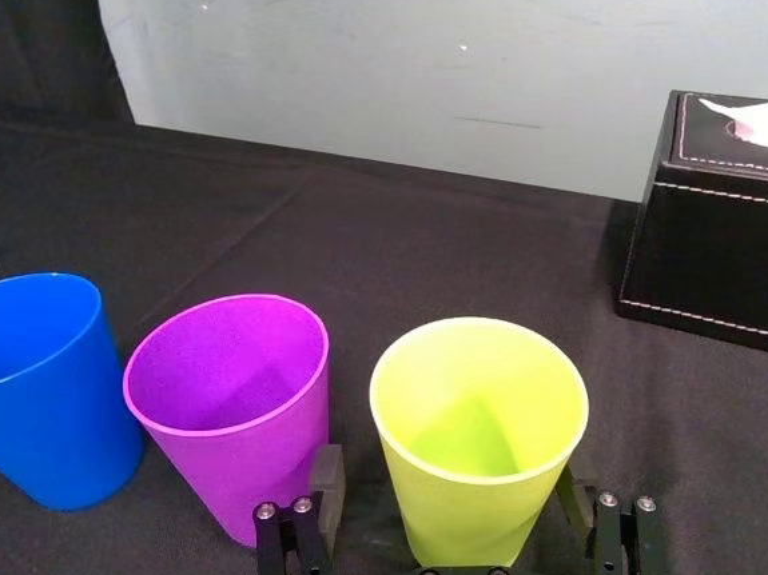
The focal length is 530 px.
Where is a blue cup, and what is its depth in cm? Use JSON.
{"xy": [62, 435], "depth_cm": 18.4}
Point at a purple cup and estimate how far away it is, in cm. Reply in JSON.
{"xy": [226, 384], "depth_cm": 20.7}
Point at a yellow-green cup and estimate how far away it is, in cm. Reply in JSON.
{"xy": [481, 408], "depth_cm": 19.6}
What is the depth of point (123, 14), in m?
0.830
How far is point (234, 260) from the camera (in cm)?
35.8
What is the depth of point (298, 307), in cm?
18.7
